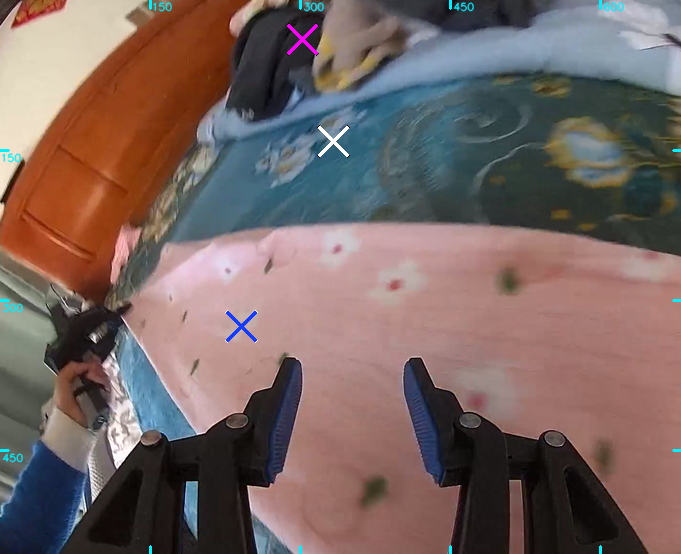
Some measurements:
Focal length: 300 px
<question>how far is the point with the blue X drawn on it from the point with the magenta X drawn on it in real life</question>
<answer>37.8 centimetres</answer>
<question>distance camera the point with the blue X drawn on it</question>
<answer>24.5 centimetres</answer>
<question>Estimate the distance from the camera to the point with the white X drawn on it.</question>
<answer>35.0 centimetres</answer>
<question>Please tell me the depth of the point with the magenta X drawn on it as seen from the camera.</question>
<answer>30.6 centimetres</answer>
